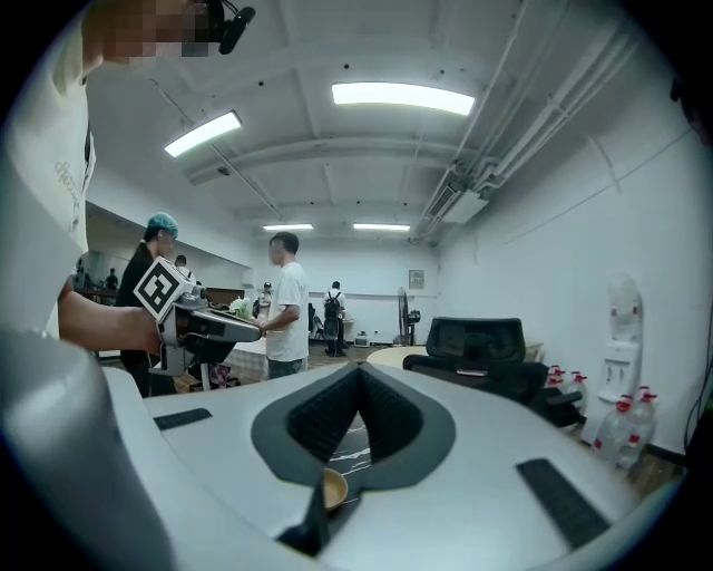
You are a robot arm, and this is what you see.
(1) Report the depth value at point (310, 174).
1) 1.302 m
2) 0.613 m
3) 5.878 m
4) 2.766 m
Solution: 4)
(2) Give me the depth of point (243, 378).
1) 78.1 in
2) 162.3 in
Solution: 1)
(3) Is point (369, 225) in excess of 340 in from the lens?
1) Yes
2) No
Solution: 2)
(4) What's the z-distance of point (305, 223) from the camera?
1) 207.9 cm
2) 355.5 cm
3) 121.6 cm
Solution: 2)
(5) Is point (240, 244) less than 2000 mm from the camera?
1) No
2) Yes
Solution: 1)
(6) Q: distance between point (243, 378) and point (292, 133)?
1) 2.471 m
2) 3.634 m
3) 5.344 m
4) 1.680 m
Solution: 2)
